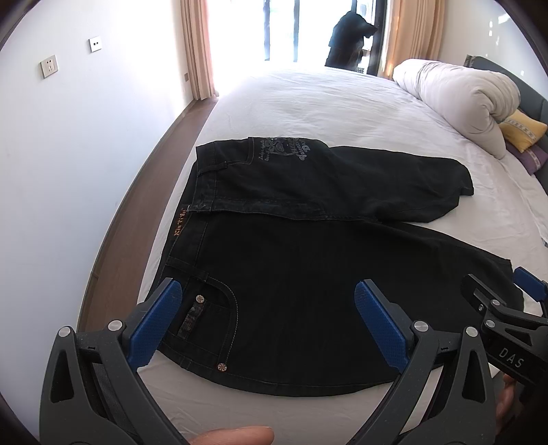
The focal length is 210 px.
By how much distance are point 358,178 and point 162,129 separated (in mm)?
1661

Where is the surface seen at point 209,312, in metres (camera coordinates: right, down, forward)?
(-0.056, 0.082, 0.175)

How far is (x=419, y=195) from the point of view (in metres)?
0.297

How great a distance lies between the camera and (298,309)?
0.595ft

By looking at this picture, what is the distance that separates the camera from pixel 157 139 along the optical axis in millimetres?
1365

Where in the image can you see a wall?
[86, 154]

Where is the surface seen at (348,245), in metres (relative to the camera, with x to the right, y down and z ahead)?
(0.085, 0.026, 0.220)

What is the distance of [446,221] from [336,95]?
59.4 centimetres

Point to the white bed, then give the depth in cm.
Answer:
(325,103), 57.1 cm

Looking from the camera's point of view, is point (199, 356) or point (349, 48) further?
point (349, 48)

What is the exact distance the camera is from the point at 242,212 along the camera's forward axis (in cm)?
23.4

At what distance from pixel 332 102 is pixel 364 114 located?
0.362 feet

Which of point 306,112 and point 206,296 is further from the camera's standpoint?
point 306,112

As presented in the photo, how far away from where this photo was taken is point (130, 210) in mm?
1033

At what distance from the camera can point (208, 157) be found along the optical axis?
28.9 centimetres

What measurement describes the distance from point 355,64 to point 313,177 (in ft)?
6.936

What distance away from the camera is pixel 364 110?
0.574 metres

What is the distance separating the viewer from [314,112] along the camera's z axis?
0.515 meters

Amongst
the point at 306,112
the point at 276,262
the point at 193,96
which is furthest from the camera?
the point at 193,96
